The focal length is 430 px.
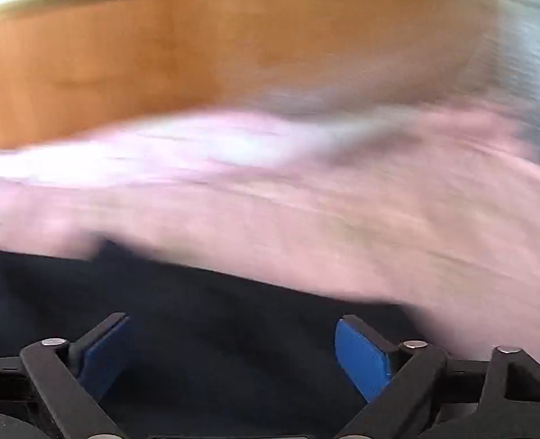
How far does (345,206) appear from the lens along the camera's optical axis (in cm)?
44.7

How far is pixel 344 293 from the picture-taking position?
35.3 cm

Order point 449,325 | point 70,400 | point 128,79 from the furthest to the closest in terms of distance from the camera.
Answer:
point 128,79 > point 449,325 > point 70,400

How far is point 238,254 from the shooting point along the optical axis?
0.389m

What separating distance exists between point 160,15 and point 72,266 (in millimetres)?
284

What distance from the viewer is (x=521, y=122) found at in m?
0.514

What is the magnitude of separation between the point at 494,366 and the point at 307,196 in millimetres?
383

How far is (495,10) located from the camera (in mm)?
480

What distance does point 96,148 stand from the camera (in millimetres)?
453

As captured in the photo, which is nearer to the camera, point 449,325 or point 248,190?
point 449,325

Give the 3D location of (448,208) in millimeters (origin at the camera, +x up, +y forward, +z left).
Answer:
(13, 447, -198)

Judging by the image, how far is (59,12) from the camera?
38.0cm

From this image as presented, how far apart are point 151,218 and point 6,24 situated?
0.277 metres

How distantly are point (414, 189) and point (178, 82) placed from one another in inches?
11.68

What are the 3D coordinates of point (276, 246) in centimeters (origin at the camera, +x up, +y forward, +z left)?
(-2.5, 39.8, -0.6)

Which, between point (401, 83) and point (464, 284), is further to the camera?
point (401, 83)

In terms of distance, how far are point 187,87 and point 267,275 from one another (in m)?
0.247

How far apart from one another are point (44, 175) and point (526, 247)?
543 millimetres

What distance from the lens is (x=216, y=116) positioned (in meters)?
0.485

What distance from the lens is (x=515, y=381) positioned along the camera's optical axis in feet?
0.256

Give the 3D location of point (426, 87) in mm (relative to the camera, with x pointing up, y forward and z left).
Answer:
(171, 512, -204)

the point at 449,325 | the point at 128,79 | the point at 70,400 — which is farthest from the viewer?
the point at 128,79

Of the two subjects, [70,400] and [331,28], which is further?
[331,28]
